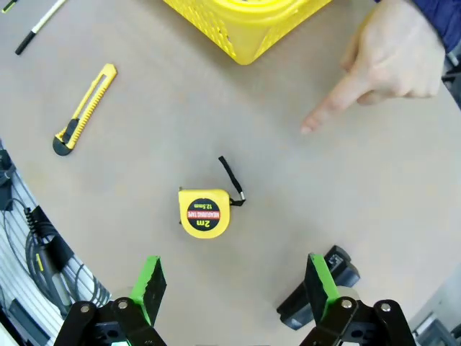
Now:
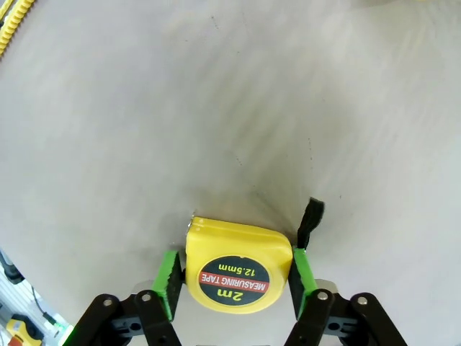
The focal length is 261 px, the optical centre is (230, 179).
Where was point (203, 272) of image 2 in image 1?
[188, 210]
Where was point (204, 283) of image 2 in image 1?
[190, 218]
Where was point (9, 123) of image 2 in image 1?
[85, 172]
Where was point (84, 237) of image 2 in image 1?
[130, 223]
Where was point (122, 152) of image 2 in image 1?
[145, 171]
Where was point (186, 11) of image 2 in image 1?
[159, 109]
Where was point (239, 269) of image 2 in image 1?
[204, 205]
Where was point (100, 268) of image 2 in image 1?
[140, 241]
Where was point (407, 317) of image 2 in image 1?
[349, 242]
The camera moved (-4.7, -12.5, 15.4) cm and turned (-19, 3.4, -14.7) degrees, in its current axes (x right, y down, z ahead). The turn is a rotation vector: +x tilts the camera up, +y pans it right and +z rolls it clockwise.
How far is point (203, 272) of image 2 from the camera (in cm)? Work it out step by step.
Match in image 1: (188, 210)
Lens distortion: small
With the camera's turn undone = (188, 210) rotated by (19, -3.4, 14.7) degrees = (175, 109)
Disparity in y = 109 − 272 = -163 px
Pixels from centre = 109 − 179 = -70 px
Depth = (focal length × move down − pixels from centre × move ahead) ÷ disparity = (261 × (-12.5) − (-70) × 15.4) ÷ (-163) = (-3262.5 − (-1078)) ÷ (-163) = -2184.5 ÷ (-163) = 13.4 cm
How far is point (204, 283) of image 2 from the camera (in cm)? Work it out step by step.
Match in image 1: (190, 218)
Lens distortion: too large to triangulate
Depth by eye ≈ 13.3 cm
